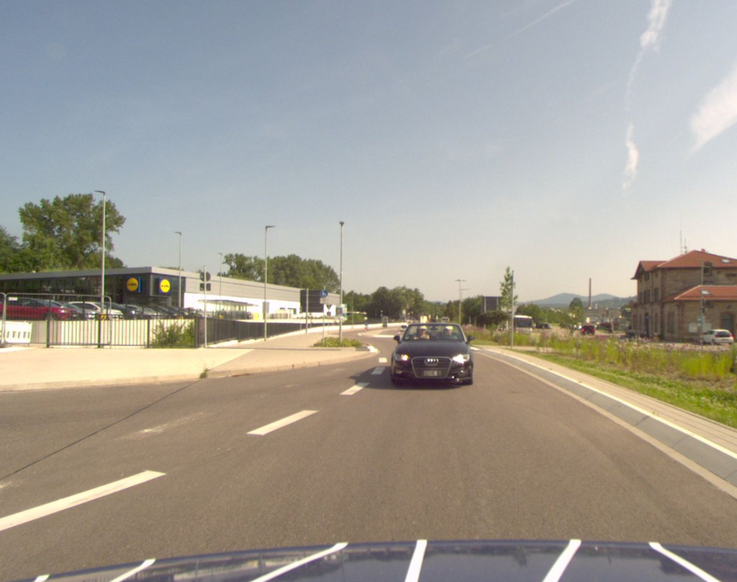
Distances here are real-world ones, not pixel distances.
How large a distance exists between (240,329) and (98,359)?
11127mm

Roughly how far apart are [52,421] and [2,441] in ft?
3.66

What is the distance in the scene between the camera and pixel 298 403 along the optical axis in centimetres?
869

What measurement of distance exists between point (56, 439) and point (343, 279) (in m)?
17.7

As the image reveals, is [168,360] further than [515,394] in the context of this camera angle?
Yes

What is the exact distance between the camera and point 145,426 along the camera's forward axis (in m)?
7.33

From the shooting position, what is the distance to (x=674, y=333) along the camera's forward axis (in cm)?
4561

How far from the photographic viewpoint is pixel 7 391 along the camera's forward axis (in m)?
9.90

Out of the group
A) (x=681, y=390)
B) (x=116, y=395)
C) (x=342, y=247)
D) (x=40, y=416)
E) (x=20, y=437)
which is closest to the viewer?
(x=20, y=437)

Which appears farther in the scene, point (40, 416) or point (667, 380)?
point (667, 380)

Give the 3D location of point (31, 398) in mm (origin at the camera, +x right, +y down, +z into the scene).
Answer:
(-6581, 2162, 9854)

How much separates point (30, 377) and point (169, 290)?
5684cm

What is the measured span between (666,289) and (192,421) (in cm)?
5670

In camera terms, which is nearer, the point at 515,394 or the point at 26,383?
the point at 515,394

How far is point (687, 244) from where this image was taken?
2117 inches

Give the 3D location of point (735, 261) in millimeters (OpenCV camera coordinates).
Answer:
(42515, -3479, 47638)

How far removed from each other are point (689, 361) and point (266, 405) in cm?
1099

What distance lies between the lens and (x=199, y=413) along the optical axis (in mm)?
8196

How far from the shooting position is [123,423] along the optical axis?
7580 mm

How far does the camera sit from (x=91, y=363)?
572 inches

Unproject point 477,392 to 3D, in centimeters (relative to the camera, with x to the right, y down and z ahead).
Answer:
(241, 218, 945)

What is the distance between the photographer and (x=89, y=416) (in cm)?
814

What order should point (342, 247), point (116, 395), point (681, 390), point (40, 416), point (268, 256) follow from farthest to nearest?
point (268, 256)
point (342, 247)
point (116, 395)
point (681, 390)
point (40, 416)
